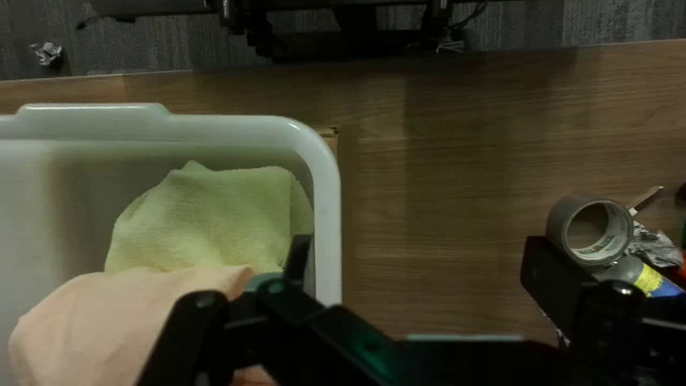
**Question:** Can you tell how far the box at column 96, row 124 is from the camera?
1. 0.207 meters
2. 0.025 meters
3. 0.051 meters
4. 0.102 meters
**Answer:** 1.

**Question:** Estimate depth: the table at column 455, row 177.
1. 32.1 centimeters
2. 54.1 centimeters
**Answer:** 2.

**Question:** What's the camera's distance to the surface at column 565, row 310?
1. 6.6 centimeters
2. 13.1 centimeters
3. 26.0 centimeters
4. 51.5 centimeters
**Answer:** 2.

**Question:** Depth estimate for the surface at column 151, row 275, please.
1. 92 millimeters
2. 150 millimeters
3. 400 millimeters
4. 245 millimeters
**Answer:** 4.

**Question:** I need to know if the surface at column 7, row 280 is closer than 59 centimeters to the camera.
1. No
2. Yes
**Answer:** 2.

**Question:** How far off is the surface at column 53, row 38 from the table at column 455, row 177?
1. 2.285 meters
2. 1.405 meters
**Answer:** 2.

